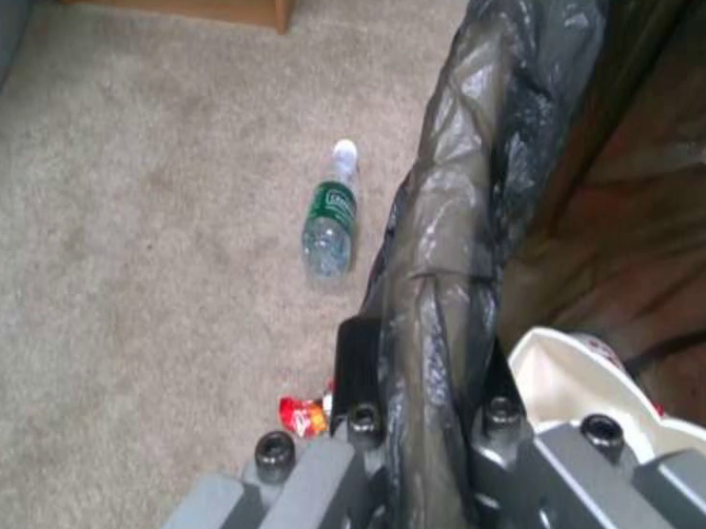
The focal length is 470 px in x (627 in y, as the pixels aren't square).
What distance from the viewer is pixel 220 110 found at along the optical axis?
78.0 centimetres

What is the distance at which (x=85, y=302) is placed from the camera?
570 mm

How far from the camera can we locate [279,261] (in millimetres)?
629

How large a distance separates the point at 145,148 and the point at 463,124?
68.7 cm

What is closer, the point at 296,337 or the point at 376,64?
the point at 296,337

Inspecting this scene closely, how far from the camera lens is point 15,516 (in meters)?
0.443

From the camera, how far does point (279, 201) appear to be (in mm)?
686

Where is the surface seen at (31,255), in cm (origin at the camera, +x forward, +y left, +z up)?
(59.7, 40.1, 0.8)

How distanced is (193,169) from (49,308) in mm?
239

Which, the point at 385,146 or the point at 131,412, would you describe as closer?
the point at 131,412

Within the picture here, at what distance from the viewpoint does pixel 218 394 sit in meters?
0.527

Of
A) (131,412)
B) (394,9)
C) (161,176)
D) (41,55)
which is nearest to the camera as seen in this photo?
(131,412)

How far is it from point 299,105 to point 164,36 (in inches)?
11.10

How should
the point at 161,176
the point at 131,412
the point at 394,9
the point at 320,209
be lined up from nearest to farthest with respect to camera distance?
the point at 131,412, the point at 320,209, the point at 161,176, the point at 394,9

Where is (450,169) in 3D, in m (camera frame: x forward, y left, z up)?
(0.125, -0.026, 0.019)

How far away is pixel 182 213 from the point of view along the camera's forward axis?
661mm

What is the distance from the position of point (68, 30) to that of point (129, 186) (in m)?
0.332

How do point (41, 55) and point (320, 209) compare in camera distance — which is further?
point (41, 55)

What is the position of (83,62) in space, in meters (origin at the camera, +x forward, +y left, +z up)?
(0.805, 0.450, 0.253)

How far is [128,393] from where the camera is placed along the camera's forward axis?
518 mm

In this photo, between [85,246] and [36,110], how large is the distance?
0.786 feet

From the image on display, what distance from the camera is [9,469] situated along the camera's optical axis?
0.464 meters

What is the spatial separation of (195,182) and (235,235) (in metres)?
0.104
